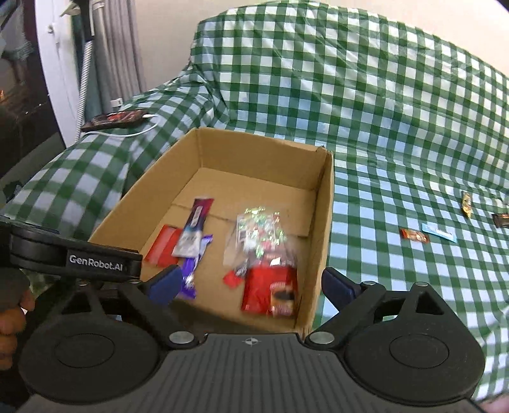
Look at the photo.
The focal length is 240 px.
Suppose a straight sweep across the picture passes the dark brown snack packet at (409, 234) and then the phone. Does it end on the right or left side?
(A) right (B) left
B
Would the dark brown snack packet at (409, 234) be in the half of this photo touching the neighbouring image if the neighbour went on the right?
(A) yes (B) no
A
Counting the phone and the red pouch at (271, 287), how many lie further left in the image than the red pouch: one or none?
(A) one (B) none
A
Ranked by vertical place in the image, with rank 1 nearest the top edge, which of the phone or the dark brown snack packet at (409, 234) has the lower-numbered rank?
(A) the dark brown snack packet (B) the phone
B
